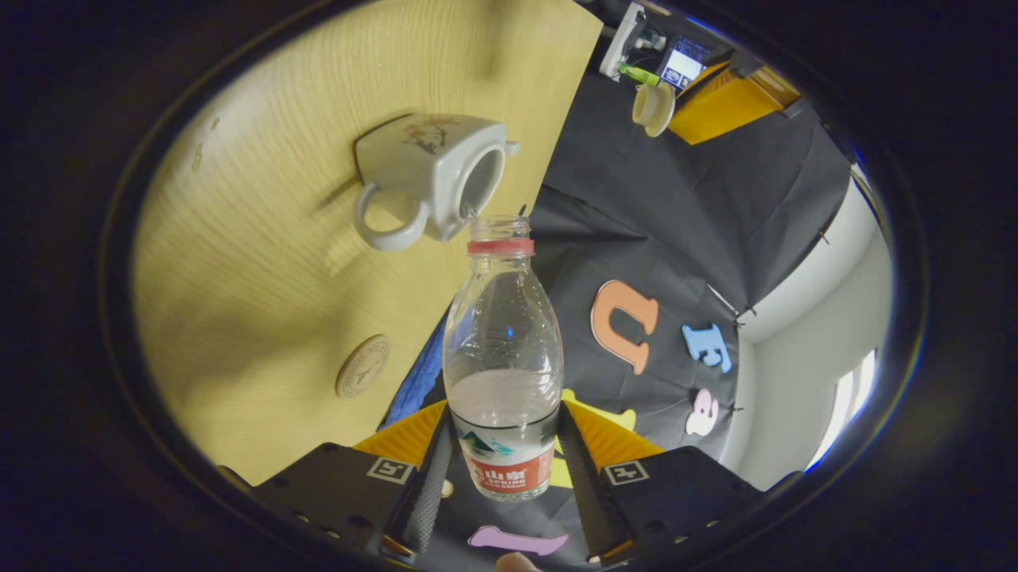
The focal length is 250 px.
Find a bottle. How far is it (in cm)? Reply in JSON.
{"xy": [503, 338], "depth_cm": 10.4}
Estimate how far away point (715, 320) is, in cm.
108.2
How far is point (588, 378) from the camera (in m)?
0.691
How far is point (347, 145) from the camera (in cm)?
10.4
